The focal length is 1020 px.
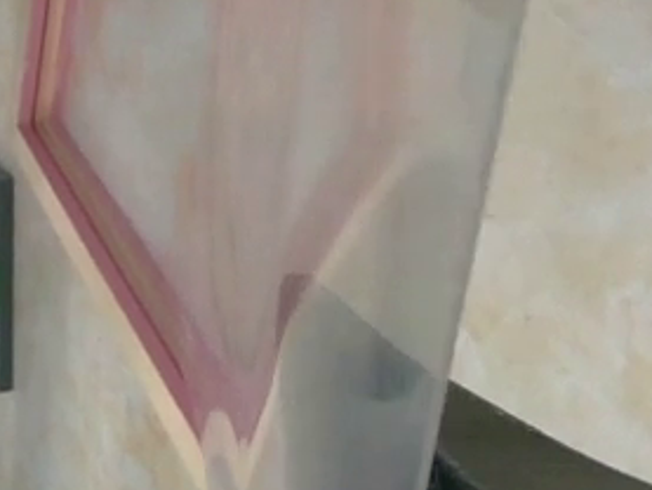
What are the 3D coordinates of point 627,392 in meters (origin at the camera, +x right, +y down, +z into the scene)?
(0.058, 0.028, 0.217)

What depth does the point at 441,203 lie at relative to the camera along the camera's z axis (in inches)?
10.07

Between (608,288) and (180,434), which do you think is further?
(180,434)

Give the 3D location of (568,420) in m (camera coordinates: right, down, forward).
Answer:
(0.049, 0.036, 0.231)

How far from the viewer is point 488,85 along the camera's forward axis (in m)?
0.239

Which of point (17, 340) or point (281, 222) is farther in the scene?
point (17, 340)

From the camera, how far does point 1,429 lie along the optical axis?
61.4 centimetres

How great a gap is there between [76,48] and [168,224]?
4.66 inches

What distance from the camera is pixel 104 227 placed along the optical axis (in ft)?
1.405

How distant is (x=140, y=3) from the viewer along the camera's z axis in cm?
39.0

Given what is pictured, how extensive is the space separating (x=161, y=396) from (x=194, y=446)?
2.1 cm

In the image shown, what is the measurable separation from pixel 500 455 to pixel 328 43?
211 millimetres

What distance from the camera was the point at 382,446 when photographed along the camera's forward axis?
92 millimetres

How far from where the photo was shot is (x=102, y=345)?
45.6 centimetres

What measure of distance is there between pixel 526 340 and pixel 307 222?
88 millimetres

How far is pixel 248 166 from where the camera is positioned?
33.0 centimetres

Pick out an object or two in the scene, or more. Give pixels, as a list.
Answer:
- clear sheet (373, 57)

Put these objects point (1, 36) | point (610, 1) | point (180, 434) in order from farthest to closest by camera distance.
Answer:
point (1, 36) > point (180, 434) > point (610, 1)
